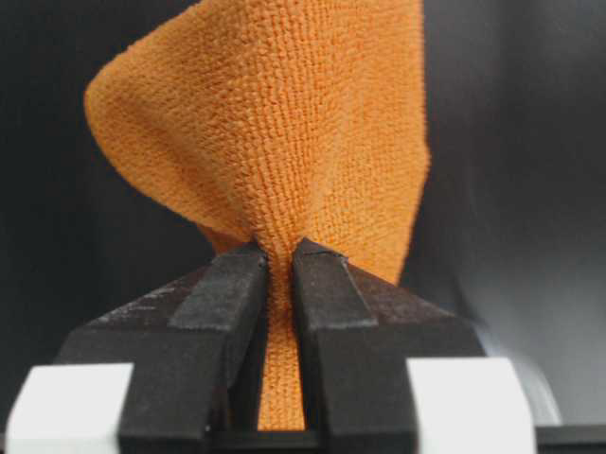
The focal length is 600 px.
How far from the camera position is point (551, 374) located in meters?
0.298

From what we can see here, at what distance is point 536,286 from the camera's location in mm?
295

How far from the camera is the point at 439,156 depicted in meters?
0.292

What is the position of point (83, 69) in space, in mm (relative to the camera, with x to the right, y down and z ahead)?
(-109, -80, 314)

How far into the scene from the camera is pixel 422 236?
299 millimetres

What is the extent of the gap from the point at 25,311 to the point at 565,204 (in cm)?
29.7

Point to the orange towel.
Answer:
(285, 124)

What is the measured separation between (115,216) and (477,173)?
0.191 meters

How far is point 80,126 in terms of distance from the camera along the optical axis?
1.051 ft

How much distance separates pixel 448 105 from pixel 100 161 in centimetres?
18.2

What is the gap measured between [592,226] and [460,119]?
0.271ft

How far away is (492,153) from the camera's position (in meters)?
0.291

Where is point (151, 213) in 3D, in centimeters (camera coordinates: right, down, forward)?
(-7.6, -0.5, 32.4)

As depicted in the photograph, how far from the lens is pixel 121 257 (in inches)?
13.02

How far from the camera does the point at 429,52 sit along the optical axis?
0.287 m
